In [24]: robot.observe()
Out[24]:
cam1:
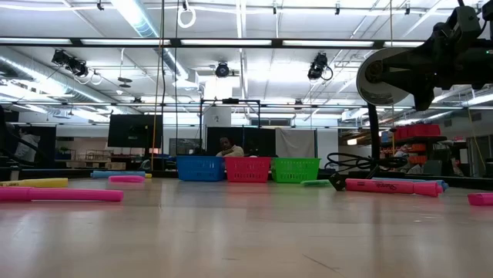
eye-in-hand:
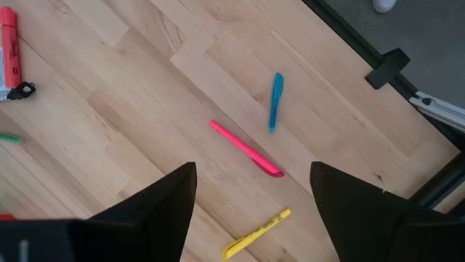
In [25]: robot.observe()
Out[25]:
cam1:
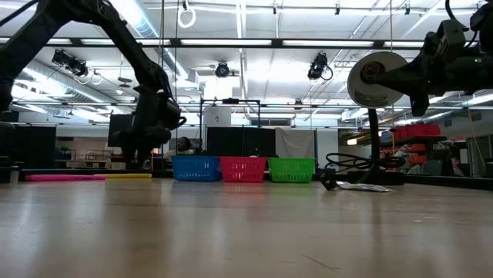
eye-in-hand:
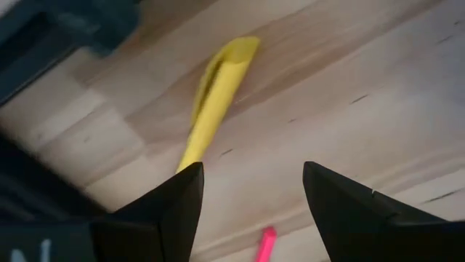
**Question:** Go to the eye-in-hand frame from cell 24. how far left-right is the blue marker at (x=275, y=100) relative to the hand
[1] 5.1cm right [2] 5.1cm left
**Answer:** 1

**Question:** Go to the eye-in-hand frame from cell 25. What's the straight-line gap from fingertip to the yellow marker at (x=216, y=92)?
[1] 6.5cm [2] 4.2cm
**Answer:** 2

